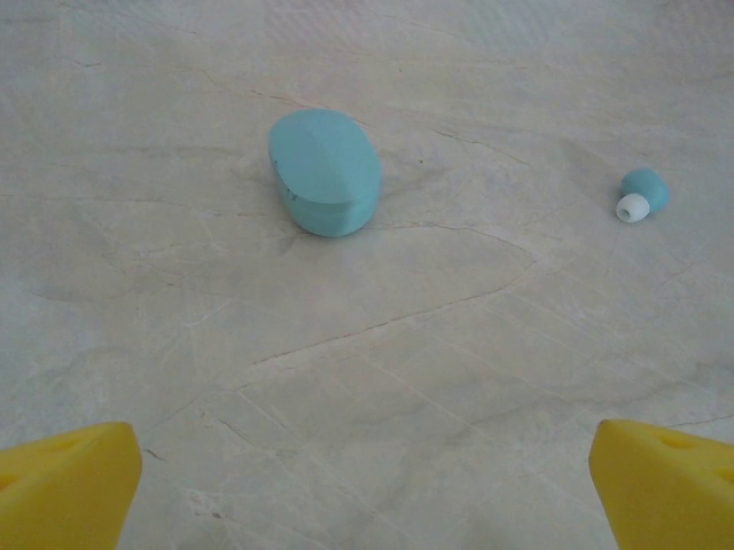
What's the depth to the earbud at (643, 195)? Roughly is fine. 19 cm
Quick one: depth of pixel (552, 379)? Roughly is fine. 15 cm
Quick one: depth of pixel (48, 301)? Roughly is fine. 16 cm
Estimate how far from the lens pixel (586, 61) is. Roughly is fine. 28 cm
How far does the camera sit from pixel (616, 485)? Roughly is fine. 9 cm
